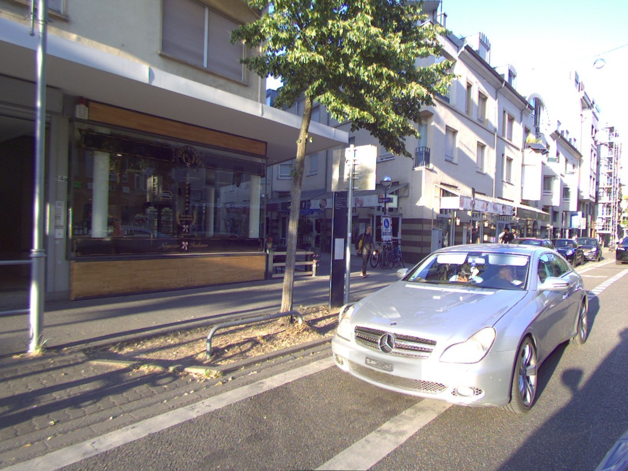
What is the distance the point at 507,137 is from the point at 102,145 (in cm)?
2422

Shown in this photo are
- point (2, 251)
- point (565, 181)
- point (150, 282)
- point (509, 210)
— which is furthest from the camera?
point (565, 181)

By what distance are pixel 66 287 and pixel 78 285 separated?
0.21 metres

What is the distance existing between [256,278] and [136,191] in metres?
10.1

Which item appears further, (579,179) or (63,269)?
(579,179)

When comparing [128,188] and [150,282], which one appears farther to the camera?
[128,188]

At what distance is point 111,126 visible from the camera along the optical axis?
778 centimetres

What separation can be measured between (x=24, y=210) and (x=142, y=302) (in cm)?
410

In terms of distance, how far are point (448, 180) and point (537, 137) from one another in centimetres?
1848

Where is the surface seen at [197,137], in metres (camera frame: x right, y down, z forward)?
(-2.68, -2.17, 9.12)

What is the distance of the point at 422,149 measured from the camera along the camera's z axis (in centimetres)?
1781

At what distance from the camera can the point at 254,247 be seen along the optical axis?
34.0 ft

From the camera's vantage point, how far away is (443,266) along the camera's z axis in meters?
5.63

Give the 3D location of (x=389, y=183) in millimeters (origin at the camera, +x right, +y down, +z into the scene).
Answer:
(3743, -2459, 18921)

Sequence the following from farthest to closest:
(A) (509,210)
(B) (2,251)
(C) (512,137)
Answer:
(C) (512,137) > (A) (509,210) > (B) (2,251)

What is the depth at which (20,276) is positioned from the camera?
9.02m

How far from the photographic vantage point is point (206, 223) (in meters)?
14.2

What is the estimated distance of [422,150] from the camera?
59.3ft

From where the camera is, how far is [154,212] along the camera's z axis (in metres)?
17.5

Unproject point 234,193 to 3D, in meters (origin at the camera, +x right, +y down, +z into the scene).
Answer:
(-4.03, -2.04, 19.90)

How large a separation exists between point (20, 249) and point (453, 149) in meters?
17.8

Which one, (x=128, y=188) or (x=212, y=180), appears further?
(x=128, y=188)

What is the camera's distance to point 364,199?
18734 mm
